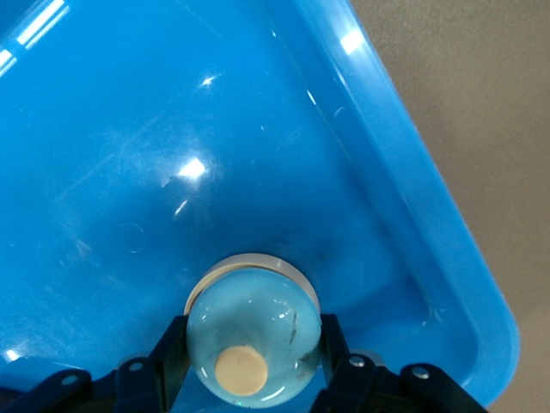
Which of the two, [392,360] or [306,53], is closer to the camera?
[306,53]

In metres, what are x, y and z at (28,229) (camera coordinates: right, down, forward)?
(-0.136, 0.012, 0.181)

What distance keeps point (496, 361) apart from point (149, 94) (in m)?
0.181

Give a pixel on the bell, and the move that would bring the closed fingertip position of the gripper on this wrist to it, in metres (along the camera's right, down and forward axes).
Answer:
(253, 340), offset (0.002, -0.009, -0.037)

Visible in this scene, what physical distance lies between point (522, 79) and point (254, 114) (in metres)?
0.106

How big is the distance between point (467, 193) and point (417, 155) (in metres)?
0.048

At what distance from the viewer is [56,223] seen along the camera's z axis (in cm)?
17.7

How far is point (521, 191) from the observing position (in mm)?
138

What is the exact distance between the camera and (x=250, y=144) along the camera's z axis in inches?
5.87

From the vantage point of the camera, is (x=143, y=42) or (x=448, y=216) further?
(x=143, y=42)

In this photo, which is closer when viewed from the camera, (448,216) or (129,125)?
(448,216)

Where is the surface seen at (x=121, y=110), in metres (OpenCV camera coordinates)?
(-0.073, -0.045, 0.154)

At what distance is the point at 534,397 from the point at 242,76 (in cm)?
20.7

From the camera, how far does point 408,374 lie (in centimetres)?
10.4

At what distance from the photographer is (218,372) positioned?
12.6 centimetres

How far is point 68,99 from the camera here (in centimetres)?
15.7

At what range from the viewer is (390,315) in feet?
0.522

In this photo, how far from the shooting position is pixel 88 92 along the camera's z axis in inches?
6.09
